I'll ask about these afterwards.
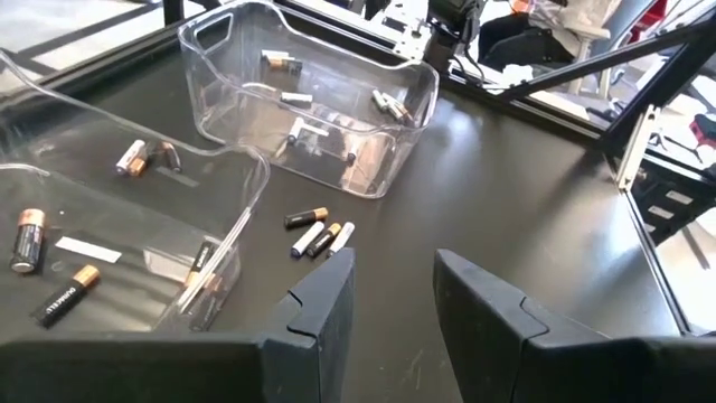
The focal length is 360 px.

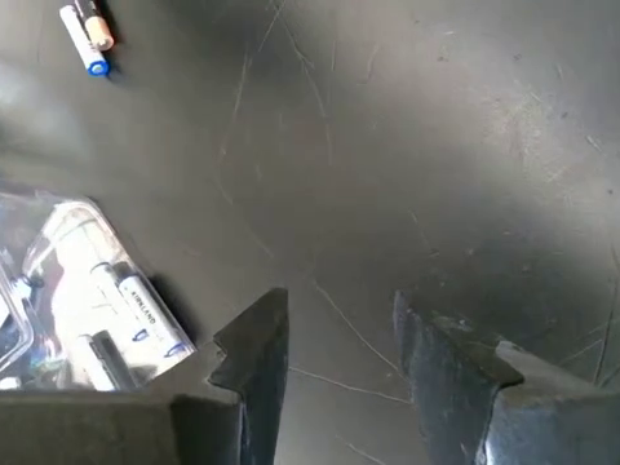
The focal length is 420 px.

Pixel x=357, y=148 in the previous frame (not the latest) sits 14 inches from the camera.
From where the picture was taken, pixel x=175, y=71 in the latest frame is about 8 inches away.
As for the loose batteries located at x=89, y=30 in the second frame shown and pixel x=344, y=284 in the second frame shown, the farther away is the loose batteries located at x=89, y=30 in the second frame shown.
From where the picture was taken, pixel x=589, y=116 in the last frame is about 5 inches away.
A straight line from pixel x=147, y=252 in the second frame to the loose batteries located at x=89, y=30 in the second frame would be 5 inches long.
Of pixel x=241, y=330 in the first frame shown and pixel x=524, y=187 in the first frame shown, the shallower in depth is pixel x=241, y=330 in the first frame shown.
